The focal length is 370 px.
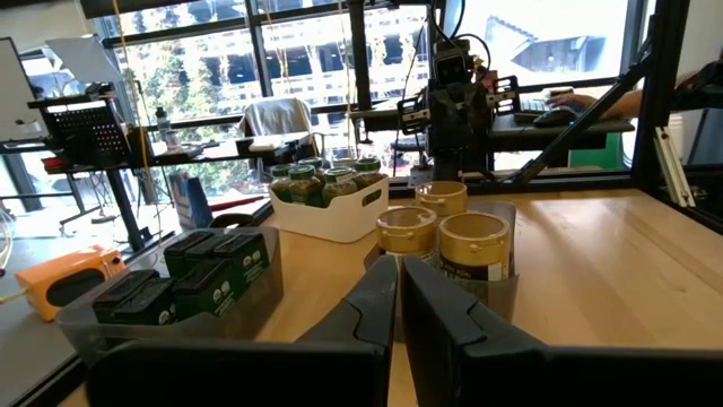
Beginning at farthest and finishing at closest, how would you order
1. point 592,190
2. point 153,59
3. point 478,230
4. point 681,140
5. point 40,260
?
1. point 153,59
2. point 40,260
3. point 681,140
4. point 592,190
5. point 478,230

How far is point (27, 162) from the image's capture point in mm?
3417

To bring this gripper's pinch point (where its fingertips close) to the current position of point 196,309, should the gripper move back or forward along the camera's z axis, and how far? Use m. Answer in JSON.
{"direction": "forward", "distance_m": 0.211}

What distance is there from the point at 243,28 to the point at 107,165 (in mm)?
1763

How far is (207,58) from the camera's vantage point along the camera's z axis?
127.25 inches

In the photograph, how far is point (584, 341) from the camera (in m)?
0.324

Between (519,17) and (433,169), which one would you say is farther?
(519,17)

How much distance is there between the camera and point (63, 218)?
324.1 centimetres

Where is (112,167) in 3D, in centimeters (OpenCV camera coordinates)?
(-140.9, -22.5, 202.6)

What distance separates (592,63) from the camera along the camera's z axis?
2.775 meters

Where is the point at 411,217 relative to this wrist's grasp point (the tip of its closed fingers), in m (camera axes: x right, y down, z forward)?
(0.034, -0.010, 0.234)

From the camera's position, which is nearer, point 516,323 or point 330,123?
point 516,323

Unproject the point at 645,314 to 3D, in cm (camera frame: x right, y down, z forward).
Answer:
(26.9, 10.2, 34.7)

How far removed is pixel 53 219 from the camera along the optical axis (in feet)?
10.793

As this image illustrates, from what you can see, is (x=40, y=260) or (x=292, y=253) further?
(x=40, y=260)

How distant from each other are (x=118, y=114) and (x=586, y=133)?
2178mm

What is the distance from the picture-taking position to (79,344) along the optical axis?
301 mm

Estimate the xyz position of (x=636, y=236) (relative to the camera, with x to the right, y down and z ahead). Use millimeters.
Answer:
(369, 39, 492)

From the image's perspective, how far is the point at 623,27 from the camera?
2676 millimetres

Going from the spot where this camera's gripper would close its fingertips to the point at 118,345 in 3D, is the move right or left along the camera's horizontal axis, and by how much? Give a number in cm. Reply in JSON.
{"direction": "left", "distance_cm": 20.7}

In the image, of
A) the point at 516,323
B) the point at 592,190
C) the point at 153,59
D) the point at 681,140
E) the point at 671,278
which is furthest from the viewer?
the point at 153,59

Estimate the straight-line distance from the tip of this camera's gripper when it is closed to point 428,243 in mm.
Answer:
222

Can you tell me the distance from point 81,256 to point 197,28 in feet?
6.898

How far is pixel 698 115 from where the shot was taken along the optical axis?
7.375 ft

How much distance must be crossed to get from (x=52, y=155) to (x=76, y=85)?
2.296 ft

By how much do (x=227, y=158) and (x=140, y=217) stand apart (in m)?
1.503

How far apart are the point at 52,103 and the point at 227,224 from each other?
6.867ft
